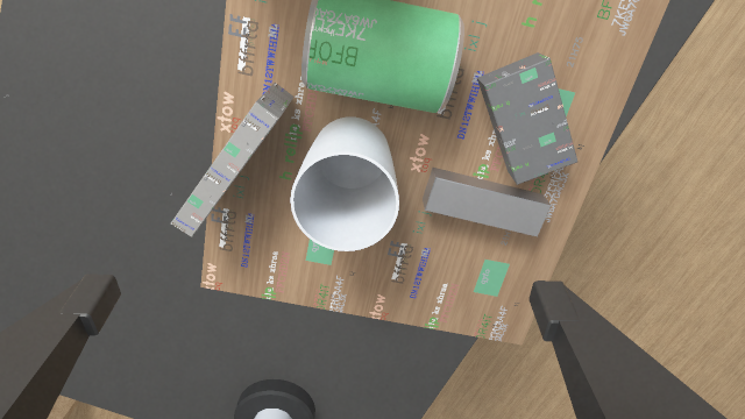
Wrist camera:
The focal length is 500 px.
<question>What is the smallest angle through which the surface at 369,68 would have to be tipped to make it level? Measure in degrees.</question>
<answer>12 degrees.</answer>
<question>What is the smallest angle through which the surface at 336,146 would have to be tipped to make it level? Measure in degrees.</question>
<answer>89 degrees.</answer>
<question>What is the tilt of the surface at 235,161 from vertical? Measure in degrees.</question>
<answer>90 degrees.</answer>
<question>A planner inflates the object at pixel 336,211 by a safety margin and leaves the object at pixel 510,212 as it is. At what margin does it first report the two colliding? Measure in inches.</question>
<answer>1.5 in.</answer>
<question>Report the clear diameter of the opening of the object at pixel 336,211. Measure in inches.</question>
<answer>2.9 in.</answer>
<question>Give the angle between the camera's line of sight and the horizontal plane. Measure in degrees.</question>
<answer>65 degrees.</answer>
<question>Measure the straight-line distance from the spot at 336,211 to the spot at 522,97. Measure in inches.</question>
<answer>6.9 in.</answer>
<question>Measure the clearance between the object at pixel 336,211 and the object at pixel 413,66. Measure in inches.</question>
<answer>0.9 in.</answer>
